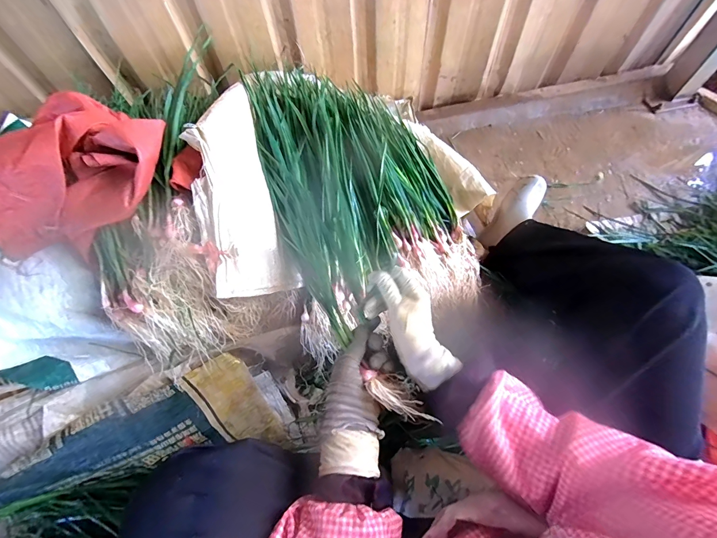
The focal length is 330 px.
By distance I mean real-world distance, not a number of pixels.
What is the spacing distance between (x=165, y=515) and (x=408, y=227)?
0.499 meters

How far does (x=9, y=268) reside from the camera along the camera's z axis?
18.66 inches

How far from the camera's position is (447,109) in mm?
1133

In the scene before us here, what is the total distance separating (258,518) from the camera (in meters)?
0.329

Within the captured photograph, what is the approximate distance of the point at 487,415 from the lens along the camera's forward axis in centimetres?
34.2

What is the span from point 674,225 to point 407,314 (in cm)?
93.9

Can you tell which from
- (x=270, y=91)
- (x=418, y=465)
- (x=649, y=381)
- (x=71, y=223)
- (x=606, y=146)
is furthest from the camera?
(x=606, y=146)

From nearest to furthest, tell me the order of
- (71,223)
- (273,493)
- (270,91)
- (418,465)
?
(273,493)
(71,223)
(418,465)
(270,91)

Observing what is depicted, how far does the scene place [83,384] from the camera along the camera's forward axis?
20.23 inches

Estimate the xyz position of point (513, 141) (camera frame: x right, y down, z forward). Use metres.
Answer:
(0.510, -0.418, 1.086)

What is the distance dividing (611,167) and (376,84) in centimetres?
76.7

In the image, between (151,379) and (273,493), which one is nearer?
(273,493)

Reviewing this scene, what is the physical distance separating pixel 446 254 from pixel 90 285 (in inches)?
23.58

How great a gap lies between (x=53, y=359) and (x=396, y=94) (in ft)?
3.447

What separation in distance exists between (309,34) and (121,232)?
0.707 metres

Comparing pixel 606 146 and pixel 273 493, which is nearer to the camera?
pixel 273 493

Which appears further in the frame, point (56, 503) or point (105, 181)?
point (56, 503)

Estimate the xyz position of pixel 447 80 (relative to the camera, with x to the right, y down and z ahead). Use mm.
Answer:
(288, -611, 1068)

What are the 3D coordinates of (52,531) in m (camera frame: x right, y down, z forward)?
(-0.506, 0.433, 0.543)

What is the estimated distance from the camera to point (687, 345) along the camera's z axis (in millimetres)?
387

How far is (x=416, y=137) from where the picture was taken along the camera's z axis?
82.4 centimetres

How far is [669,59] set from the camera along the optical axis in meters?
1.112

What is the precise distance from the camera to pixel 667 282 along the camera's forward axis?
1.346 ft
